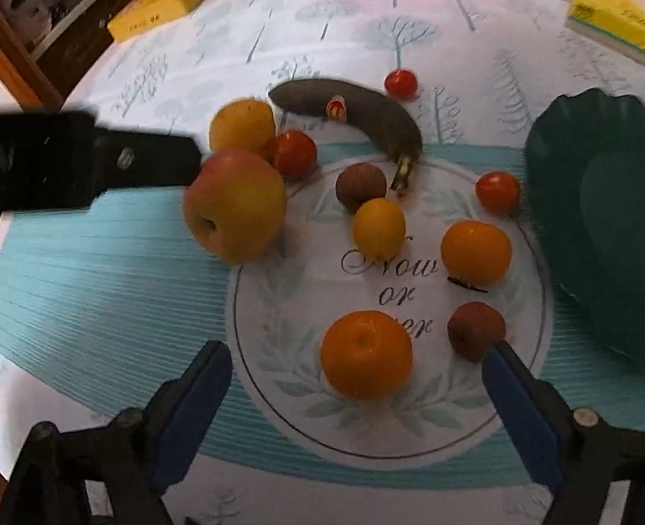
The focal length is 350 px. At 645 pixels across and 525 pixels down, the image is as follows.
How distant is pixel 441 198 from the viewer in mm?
220

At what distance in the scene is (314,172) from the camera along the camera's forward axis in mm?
250

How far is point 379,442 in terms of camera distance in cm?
17.0

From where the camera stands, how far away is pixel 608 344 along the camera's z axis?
136 millimetres

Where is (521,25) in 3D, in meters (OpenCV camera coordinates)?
(0.229, -0.280, 0.292)

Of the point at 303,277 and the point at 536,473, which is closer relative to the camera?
the point at 536,473

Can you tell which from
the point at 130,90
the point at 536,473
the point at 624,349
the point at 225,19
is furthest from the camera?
the point at 225,19

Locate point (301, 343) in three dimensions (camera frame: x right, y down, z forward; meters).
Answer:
(-0.013, 0.048, 0.202)

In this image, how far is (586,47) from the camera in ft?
0.859

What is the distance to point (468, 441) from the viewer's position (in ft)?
0.523

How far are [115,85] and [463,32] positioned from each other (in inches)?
18.71

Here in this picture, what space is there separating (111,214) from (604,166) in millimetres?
426

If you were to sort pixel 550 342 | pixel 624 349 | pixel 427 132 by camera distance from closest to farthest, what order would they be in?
1. pixel 624 349
2. pixel 550 342
3. pixel 427 132

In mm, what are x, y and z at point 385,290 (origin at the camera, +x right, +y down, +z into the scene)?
(37, 17, 204)

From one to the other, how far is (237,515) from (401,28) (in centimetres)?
45.5

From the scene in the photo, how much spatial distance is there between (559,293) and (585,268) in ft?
0.075

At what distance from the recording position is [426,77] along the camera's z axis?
27.3 cm

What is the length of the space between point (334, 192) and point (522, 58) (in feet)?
0.815

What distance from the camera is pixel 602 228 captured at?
180 mm

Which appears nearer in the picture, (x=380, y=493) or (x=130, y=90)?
(x=380, y=493)

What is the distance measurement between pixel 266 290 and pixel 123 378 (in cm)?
12.9

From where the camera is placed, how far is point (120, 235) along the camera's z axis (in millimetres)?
269
